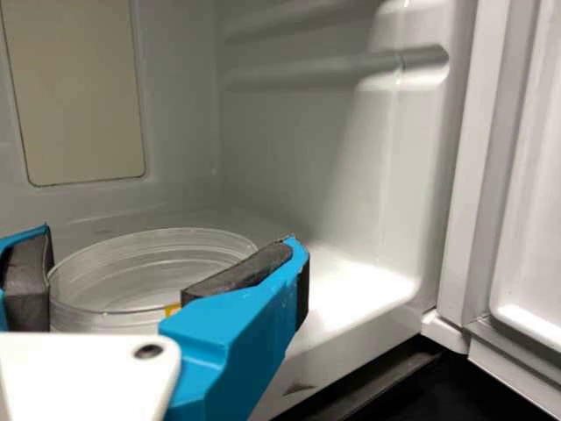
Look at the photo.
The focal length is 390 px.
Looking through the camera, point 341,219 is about 11.7 in away.
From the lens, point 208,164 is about 17.3 in away.
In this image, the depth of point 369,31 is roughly 9.9 in.
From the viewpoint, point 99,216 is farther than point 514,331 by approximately 7.2 in.
